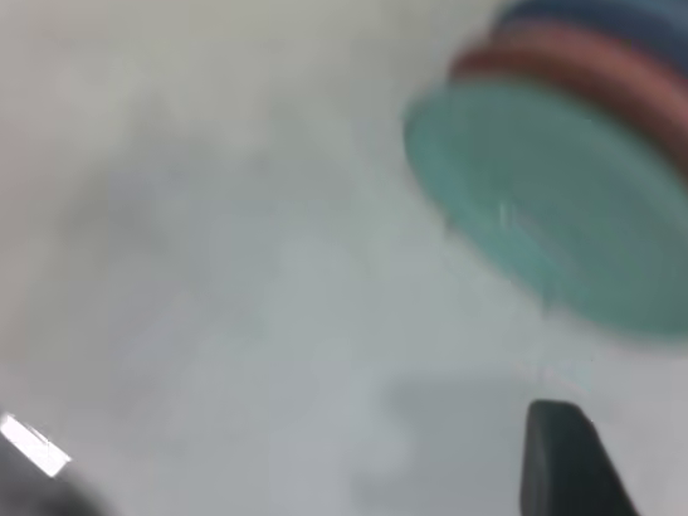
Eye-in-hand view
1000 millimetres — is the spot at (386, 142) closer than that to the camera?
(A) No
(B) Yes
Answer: B
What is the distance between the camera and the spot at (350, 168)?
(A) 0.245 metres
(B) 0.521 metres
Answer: B
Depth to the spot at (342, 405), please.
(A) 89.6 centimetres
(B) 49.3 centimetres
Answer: B
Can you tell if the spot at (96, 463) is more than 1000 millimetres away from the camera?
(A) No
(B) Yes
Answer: A
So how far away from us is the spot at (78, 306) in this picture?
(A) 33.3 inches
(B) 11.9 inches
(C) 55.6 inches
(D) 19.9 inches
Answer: D
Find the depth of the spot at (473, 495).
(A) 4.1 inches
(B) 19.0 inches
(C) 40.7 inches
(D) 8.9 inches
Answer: B
